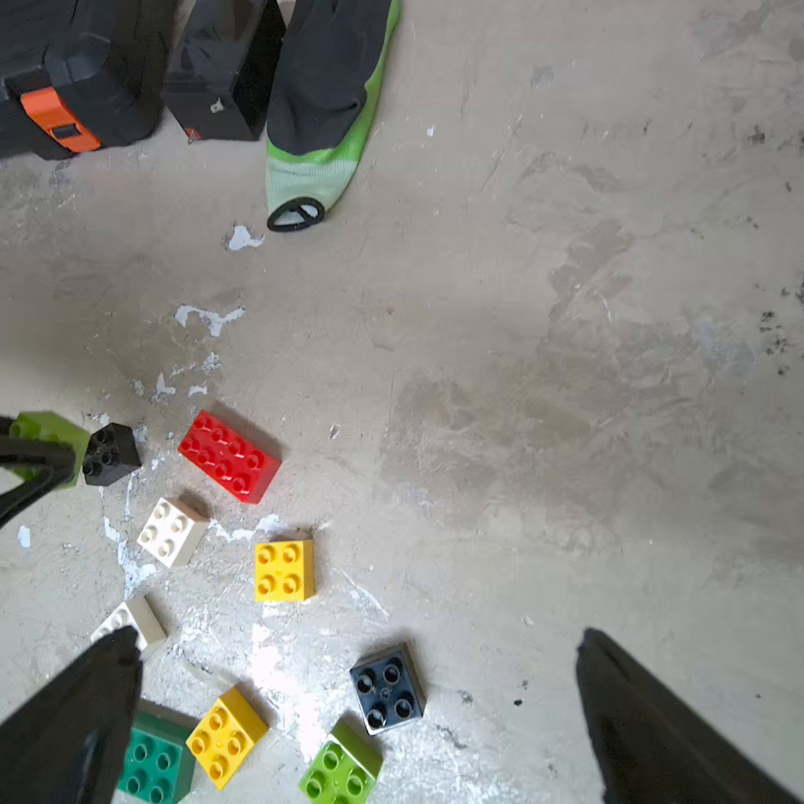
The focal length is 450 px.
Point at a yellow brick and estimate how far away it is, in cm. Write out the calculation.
Pixel: (227, 736)
Edges: (202, 719), (248, 755)
Size in pixels = √((248 − 202)² + (755 − 719)²) = 58 px
True size ≈ 3.2 cm
Depth = focal length × true size / size in pixels = 450 × 3.2 / 58 = 24.8 cm
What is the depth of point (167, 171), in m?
0.40
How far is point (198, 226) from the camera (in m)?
0.38
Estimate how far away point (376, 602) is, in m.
0.27
